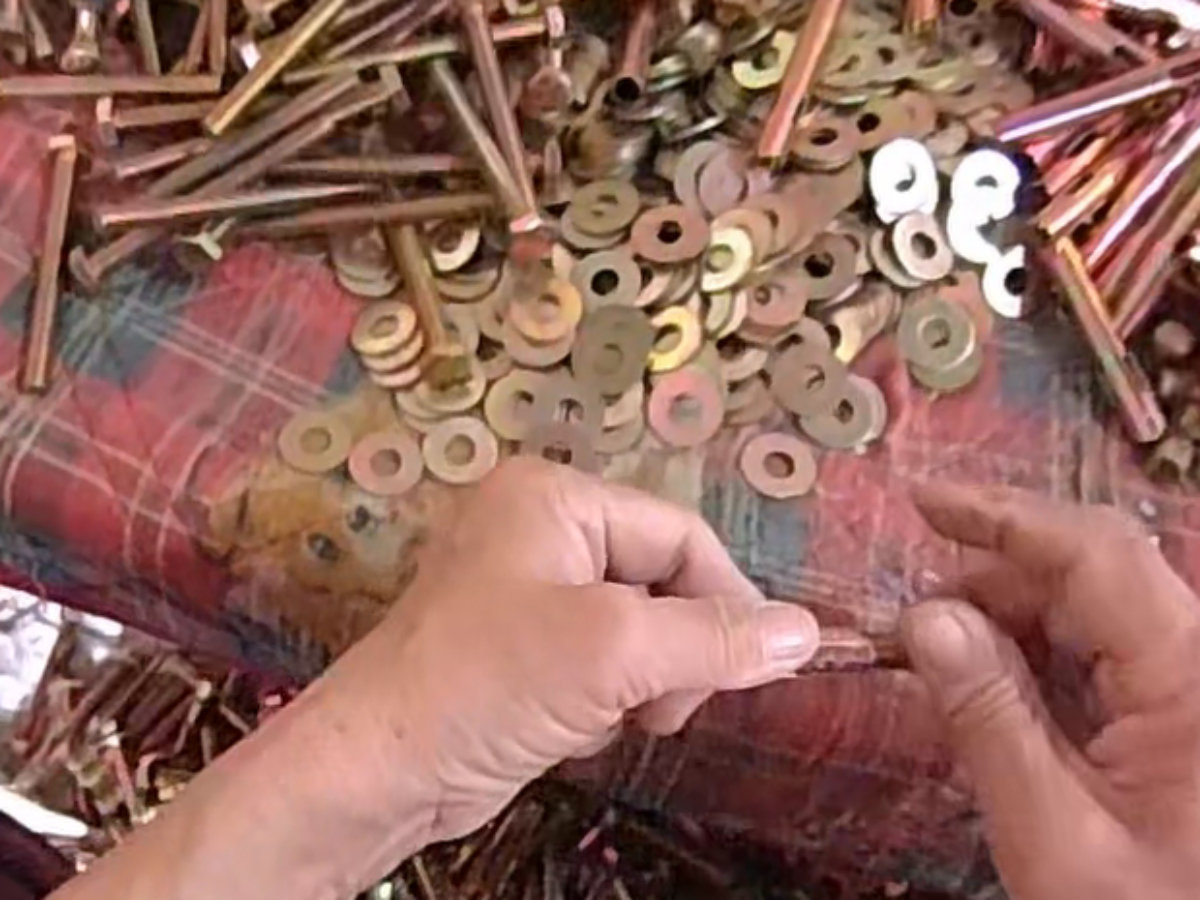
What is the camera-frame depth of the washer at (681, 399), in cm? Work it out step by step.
Edge pixels: (687, 364), (687, 448)
True size parallel to the image plane ≈ 2.9 cm
Size in pixels = 448 - 364 = 84 px
Focal length ≈ 1190 px
Distance from the camera = focal length · true size / size in pixels = 1190 · 2.9 / 84 = 41.1 cm
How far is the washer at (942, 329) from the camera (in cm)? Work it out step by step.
Edge pixels: (895, 334), (978, 334)
True size parallel to the image plane ≈ 2.8 cm
Size in pixels = 978 - 895 = 83 px
Distance from the camera = focal length · true size / size in pixels = 1190 · 2.8 / 83 = 40.1 cm
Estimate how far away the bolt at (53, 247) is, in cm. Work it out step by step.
Edge pixels: (66, 132), (32, 395)
True size parallel to the image plane ≈ 9.6 cm
Size in pixels = √((66 - 32)² + (395 - 132)²) = 265 px
Distance from the camera = focal length · true size / size in pixels = 1190 · 9.6 / 265 = 43.1 cm
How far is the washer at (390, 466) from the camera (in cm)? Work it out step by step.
Edge pixels: (347, 462), (423, 462)
True size parallel to the image plane ≈ 2.6 cm
Size in pixels = 423 - 347 = 76 px
Distance from the camera = focal length · true size / size in pixels = 1190 · 2.6 / 76 = 40.7 cm
